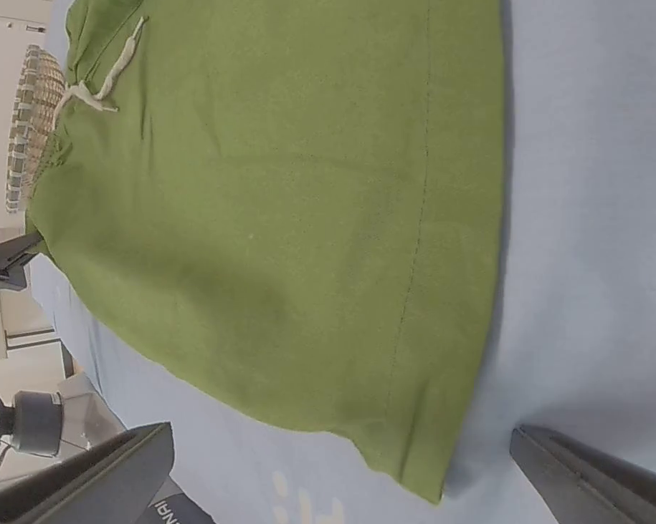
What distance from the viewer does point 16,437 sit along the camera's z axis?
1.152 feet

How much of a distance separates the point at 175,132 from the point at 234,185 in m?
0.073

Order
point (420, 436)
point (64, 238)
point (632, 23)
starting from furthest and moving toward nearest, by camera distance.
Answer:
point (64, 238), point (420, 436), point (632, 23)

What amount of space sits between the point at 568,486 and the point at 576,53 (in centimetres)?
9.4

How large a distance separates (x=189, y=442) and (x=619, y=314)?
9.17 inches

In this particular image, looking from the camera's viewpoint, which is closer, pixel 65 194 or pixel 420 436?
pixel 420 436

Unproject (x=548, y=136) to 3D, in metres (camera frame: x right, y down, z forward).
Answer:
(0.050, -0.028, 0.074)

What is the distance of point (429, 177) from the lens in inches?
3.62

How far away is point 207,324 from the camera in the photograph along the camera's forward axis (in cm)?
14.8

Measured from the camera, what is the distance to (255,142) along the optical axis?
141 mm

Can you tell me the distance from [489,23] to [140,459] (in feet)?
0.446

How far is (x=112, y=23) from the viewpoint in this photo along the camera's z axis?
0.246 meters

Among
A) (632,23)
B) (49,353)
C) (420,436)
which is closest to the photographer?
(632,23)

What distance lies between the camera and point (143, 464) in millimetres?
78

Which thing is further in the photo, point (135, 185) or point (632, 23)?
point (135, 185)

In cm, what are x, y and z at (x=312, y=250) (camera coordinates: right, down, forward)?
(-0.5, -0.4, 12.2)

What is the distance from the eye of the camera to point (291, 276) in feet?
0.425

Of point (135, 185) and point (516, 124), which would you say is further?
point (135, 185)

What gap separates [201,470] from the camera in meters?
0.207

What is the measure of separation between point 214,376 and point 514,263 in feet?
0.400

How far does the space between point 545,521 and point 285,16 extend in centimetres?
18.6

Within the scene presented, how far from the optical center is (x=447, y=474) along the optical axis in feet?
0.315

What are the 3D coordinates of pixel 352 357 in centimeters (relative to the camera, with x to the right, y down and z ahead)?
(0.7, 2.9, 10.9)
